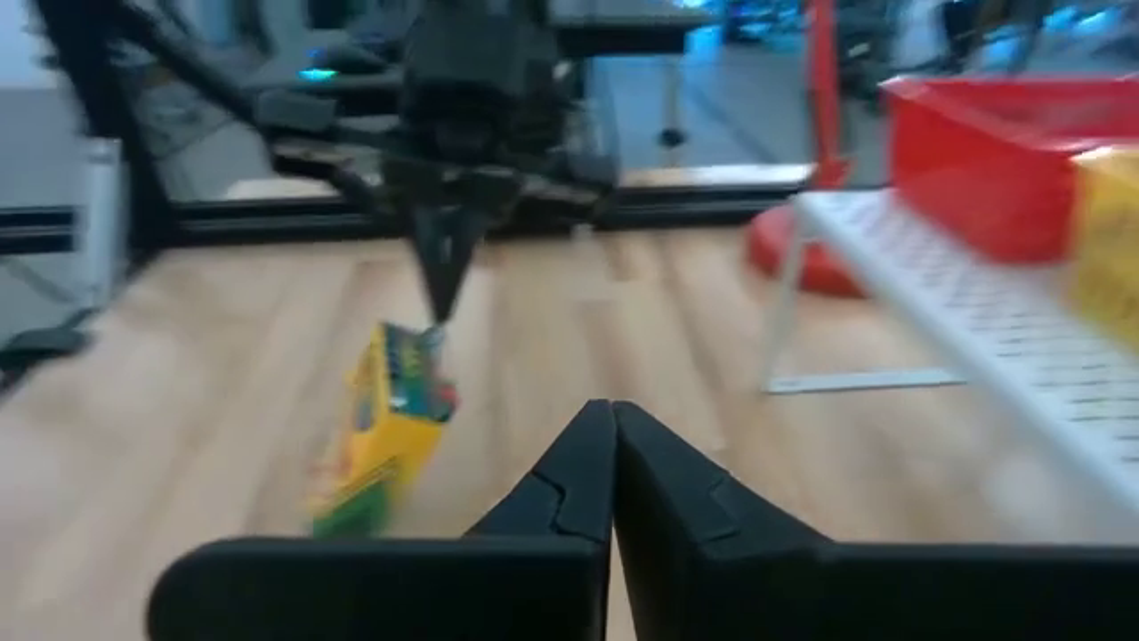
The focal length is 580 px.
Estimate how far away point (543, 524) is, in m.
0.06
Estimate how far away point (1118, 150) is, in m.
0.21
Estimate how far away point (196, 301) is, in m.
0.49
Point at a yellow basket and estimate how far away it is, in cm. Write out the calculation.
Position in the image: (1106, 234)
Edges: (1103, 148), (1103, 330)
Apparent size = 330 - 148 = 182 px
Actual size ≈ 6.5 cm
Depth = focal length · actual size / apparent size = 580 · 6.5 / 182 = 20.7 cm
